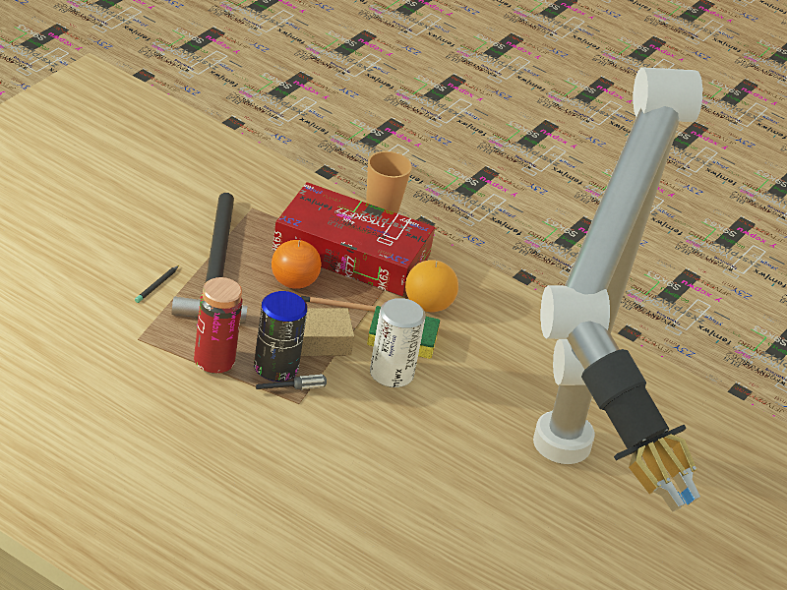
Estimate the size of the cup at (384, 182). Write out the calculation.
Actual size ≈ 9.1 cm
Edge pixels: (377, 206), (393, 152)
Size in pixels = √((393 - 377)² + (206 - 152)²) = 56 px
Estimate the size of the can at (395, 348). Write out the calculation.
Actual size ≈ 13.3 cm
Edge pixels: (388, 386), (405, 298)
Size in pixels = √((405 - 388)² + (386 - 298)²) = 90 px
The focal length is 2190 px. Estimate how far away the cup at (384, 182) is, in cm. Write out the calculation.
Distance from the camera = focal length × actual size / size in pixels = 2190 × 9.1 / 56 = 355.9 cm
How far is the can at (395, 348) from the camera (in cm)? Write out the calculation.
Distance from the camera = focal length × actual size / size in pixels = 2190 × 13.3 / 90 = 323.6 cm
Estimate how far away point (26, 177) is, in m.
3.47
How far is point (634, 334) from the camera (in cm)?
441.3
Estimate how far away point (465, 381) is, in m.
3.23
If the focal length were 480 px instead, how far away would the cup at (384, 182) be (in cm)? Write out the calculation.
Distance from the camera = focal length × actual size / size in pixels = 480 × 9.1 / 56 = 78.0 cm
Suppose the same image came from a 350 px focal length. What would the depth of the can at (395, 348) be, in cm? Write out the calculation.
Distance from the camera = focal length × actual size / size in pixels = 350 × 13.3 / 90 = 51.7 cm
